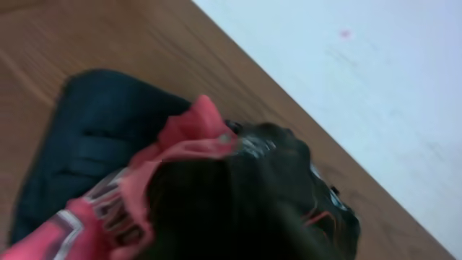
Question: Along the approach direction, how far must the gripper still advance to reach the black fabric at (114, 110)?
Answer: 15.3 centimetres

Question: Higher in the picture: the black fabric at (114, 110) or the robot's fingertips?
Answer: the black fabric at (114, 110)

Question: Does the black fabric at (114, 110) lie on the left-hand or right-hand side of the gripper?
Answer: left

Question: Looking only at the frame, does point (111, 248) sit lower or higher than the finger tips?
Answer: lower

